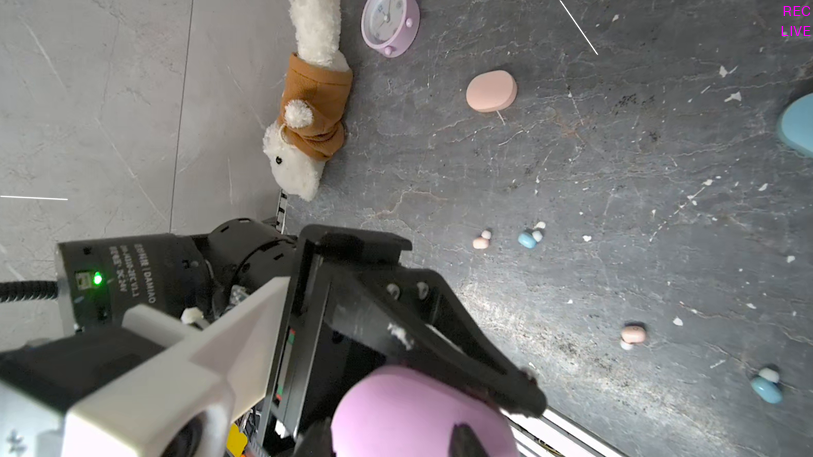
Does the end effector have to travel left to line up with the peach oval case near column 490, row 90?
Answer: no
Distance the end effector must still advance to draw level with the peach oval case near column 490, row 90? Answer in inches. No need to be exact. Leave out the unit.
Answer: 16
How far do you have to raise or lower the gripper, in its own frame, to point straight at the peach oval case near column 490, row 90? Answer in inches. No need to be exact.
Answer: up by 2
